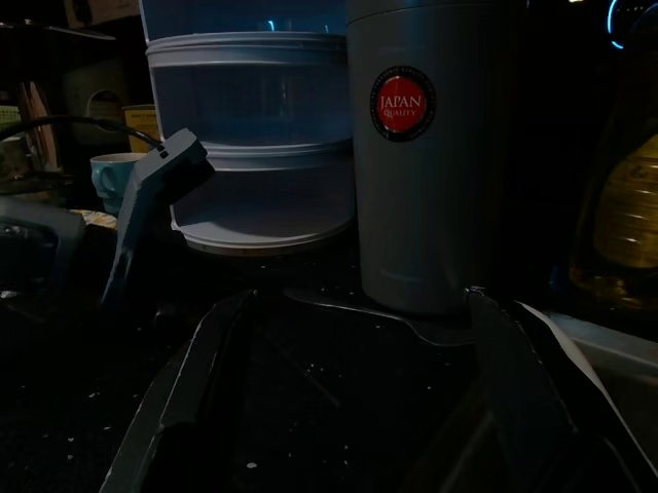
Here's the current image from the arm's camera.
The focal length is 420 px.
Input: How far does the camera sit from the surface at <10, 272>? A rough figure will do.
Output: About 24 centimetres
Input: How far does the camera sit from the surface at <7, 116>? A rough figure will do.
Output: About 61 centimetres
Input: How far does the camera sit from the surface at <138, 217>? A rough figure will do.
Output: About 26 centimetres
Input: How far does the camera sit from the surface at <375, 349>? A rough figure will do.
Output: About 28 centimetres
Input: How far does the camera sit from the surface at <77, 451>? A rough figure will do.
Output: About 20 centimetres
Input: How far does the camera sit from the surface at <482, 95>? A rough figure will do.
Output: About 26 centimetres
